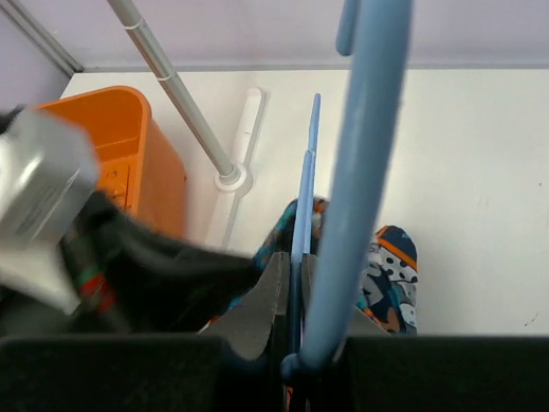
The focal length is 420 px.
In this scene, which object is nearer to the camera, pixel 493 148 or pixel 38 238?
pixel 38 238

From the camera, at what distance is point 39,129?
6.14 inches

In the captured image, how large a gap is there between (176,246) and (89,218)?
0.163 ft

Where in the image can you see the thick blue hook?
(376, 110)

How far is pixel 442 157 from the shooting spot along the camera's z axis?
605 mm

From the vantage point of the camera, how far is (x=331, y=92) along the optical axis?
722 mm

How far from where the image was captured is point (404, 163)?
0.618m

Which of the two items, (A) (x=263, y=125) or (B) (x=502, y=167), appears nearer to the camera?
(B) (x=502, y=167)

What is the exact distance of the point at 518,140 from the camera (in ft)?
1.909

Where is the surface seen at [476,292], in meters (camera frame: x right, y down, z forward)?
(0.255, 0.110, 0.505)

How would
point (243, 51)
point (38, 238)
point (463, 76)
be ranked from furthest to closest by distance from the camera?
1. point (243, 51)
2. point (463, 76)
3. point (38, 238)

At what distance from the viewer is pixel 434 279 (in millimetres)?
529

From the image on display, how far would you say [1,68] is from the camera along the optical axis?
33.28 inches

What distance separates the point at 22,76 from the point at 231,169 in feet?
1.822

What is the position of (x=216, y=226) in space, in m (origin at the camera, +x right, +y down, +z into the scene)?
(-0.089, 0.031, 0.644)

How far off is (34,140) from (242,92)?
2.158 feet

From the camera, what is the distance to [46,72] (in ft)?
3.068

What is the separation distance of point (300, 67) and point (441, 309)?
0.499 metres

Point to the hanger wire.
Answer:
(302, 195)
